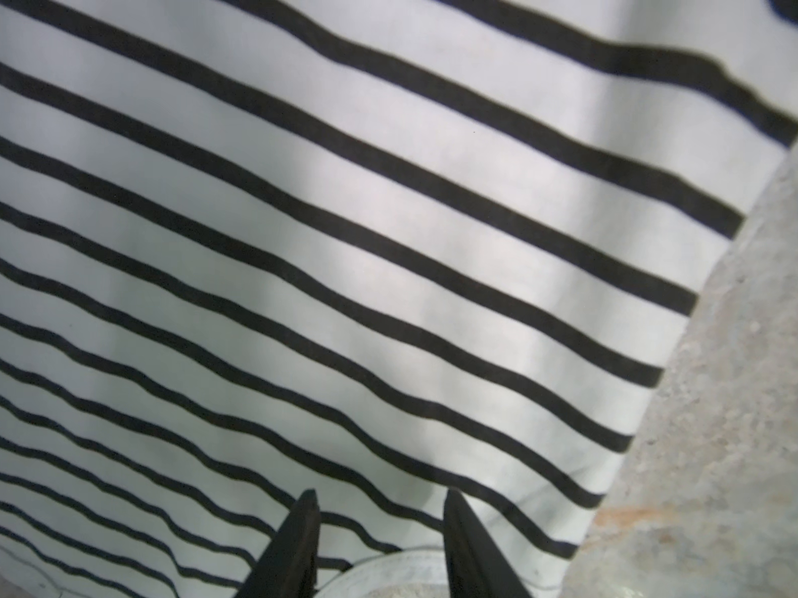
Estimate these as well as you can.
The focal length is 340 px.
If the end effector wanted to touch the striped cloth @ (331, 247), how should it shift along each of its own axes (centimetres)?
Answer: 1.3 centimetres to the left, 5.9 centimetres up, 3.3 centimetres forward
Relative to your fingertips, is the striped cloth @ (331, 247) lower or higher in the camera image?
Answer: higher
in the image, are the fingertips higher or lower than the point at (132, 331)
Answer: lower
